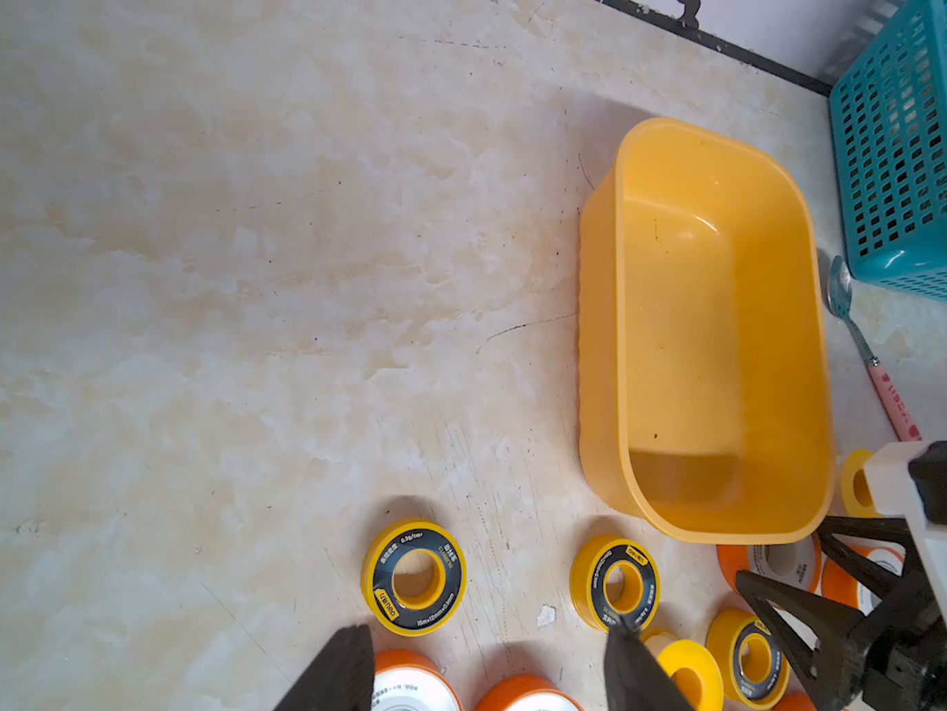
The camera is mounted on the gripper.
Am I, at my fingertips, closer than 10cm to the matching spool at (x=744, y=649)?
No.
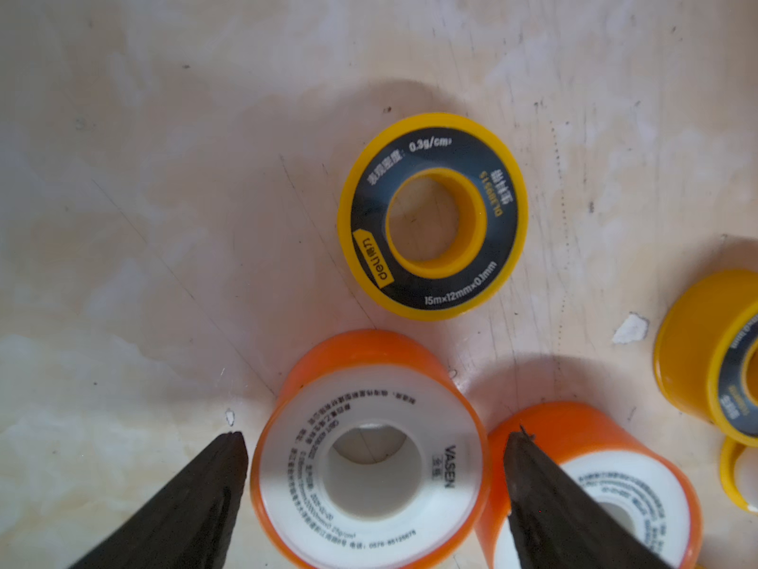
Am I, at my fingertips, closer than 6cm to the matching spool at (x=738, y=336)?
No.
